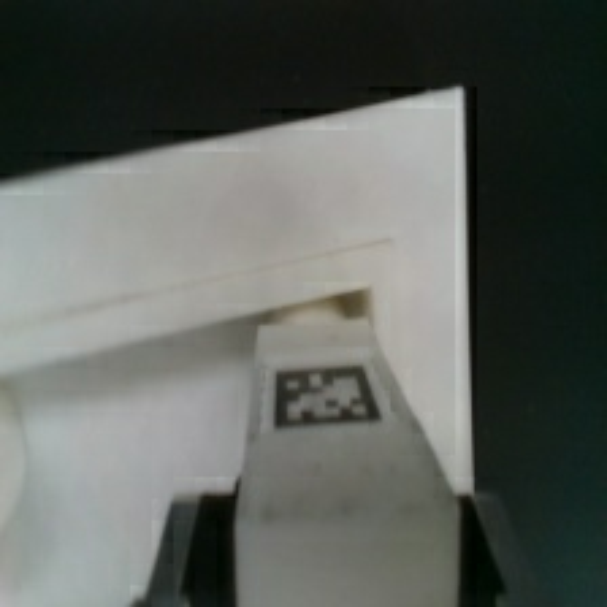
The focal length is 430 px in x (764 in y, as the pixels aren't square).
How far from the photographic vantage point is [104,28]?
13.3 cm

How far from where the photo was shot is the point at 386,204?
4.55 inches

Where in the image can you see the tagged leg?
(326,407)

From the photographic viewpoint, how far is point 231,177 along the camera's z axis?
0.370 ft

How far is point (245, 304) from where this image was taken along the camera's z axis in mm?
118

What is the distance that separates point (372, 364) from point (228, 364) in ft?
0.23

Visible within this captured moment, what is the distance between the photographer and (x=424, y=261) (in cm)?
11.8

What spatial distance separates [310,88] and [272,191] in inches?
1.35

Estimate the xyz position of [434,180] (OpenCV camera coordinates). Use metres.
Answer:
(0.034, -0.018, 0.115)

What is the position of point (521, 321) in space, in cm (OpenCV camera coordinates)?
(7.5, 0.4, 15.1)

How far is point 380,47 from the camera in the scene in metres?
0.14

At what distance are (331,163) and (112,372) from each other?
0.09 m

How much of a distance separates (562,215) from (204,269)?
119 mm

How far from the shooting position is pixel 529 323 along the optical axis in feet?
0.50

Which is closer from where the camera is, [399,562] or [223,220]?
[399,562]

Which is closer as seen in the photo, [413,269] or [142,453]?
[413,269]

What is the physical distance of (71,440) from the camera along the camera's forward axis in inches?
5.85
